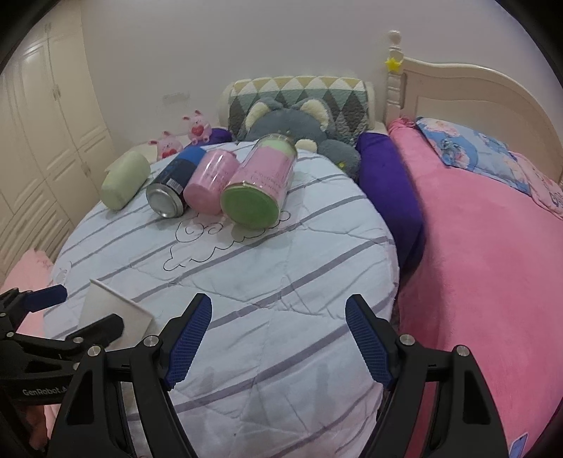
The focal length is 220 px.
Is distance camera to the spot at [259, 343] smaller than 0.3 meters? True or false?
true

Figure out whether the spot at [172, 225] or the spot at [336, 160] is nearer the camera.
spot at [172, 225]

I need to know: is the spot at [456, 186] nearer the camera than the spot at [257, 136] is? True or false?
true

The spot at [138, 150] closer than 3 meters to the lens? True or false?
true

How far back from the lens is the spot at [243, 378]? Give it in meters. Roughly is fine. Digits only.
0.14

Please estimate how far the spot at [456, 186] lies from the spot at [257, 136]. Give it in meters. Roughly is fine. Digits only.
0.77

